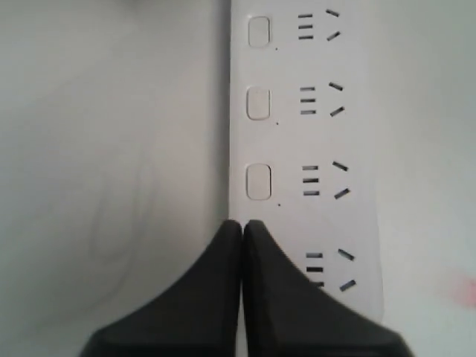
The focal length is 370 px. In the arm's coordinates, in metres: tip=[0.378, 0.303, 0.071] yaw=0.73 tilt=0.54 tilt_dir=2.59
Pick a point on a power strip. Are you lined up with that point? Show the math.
Power strip: at (301, 170)
Where the gripper would land: (262, 248)
Gap right in the picture ~ 0.021 m
Gap up in the picture ~ 0.039 m
Picture right, in the arm's axes = (cos(yaw), sin(yaw)) = (cos(0.73), sin(0.73)) = (0.745, 0.667)
Picture up, in the arm's axes = (-sin(yaw), cos(yaw)) = (-0.667, 0.745)
Move = gap right * picture right + gap up * picture up = 0.021 * (0.745, 0.667) + 0.039 * (-0.667, 0.745) = (-0.010, 0.043) m
Goal = tip + move = (0.378, 0.303) + (-0.010, 0.043) = (0.368, 0.346) m
Length of the move = sqrt((-0.010)**2 + 0.043**2) = 0.044 m
Lined up (within 0.02 m)? 0.044 >= 0.02, so no
